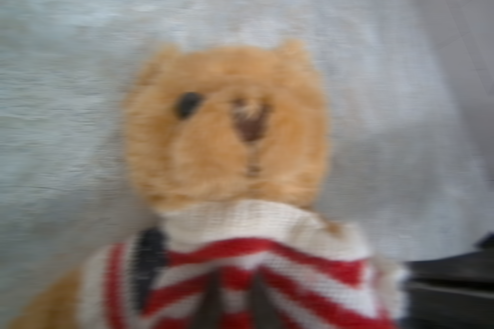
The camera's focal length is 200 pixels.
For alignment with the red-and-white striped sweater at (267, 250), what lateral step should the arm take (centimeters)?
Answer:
right: 1.5 centimetres
